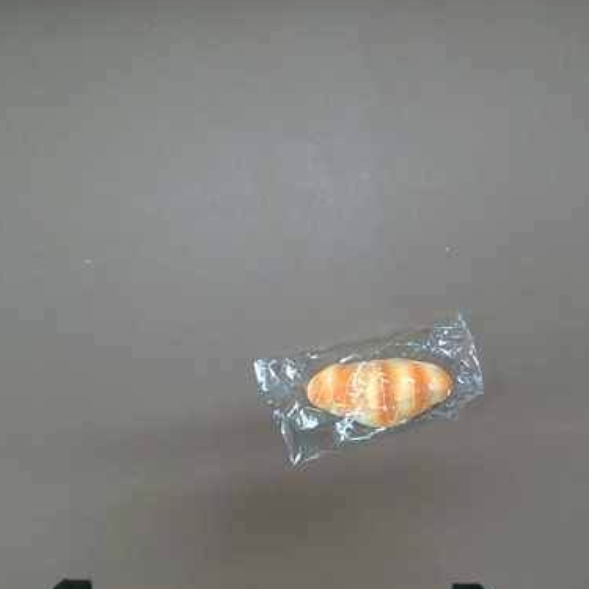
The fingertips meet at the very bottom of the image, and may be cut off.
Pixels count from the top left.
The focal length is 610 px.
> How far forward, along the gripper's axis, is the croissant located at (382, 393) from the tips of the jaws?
0.387 metres in the pointing direction.
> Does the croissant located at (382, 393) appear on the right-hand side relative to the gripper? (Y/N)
Y
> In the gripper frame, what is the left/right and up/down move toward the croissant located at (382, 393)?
Shift 0.078 metres right and 0.036 metres down.
